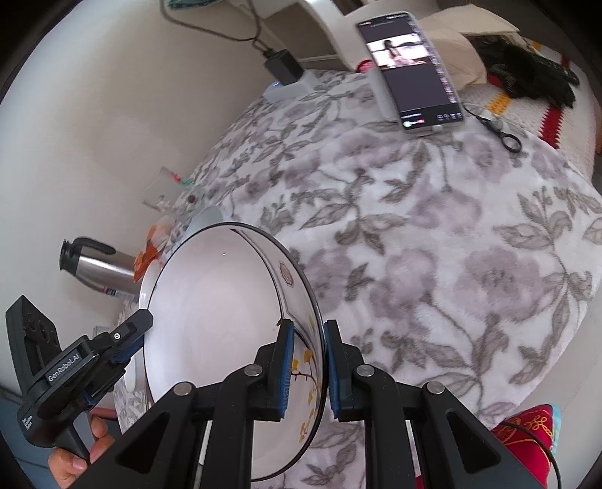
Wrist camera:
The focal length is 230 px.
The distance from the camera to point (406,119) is 0.187 m.
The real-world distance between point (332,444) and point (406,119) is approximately 0.323 m.
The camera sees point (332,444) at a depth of 0.161 m.
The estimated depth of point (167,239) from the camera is 0.463 m.
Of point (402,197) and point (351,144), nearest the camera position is point (402,197).
